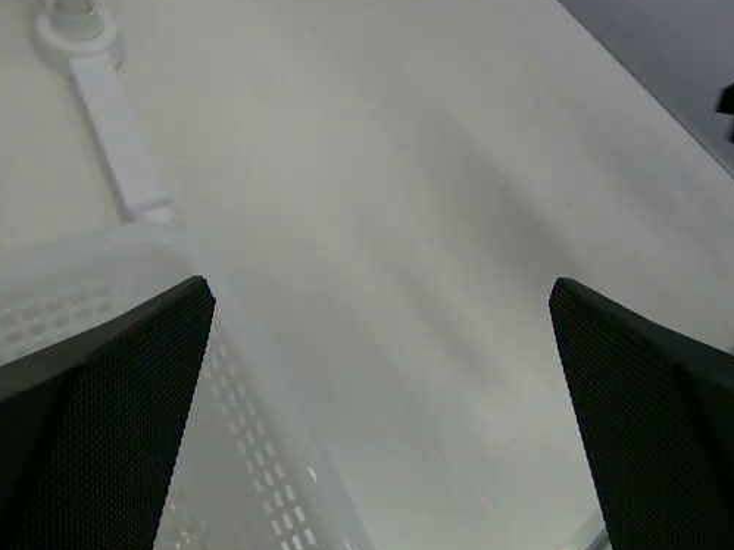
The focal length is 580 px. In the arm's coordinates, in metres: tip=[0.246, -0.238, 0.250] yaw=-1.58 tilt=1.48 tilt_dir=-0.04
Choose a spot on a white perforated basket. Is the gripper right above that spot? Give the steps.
White perforated basket: pixel (258, 497)
Going straight down, the gripper lands at: (288, 428)
Error right in the image ≈ -0.004 m
Error up in the image ≈ -0.022 m
Image right, in the arm's axes = (cos(yaw), sin(yaw)) = (cos(-1.58), sin(-1.58)) = (-0.009, -1.000)
Image up, in the arm's axes = (-sin(yaw), cos(yaw)) = (1.000, -0.009)
Move = error right · image right + error up · image up = -0.004 · (-0.009, -1.000) + (-0.022) · (1.000, -0.009) = (-0.022, 0.004) m
Target = tip + move = (0.246, -0.238) + (-0.022, 0.004) = (0.224, -0.234) m
Length of the move = √((-0.022)² + 0.004²) = 0.022 m
Lined up (within 0.02 m)? 0.022 ≥ 0.02, so no
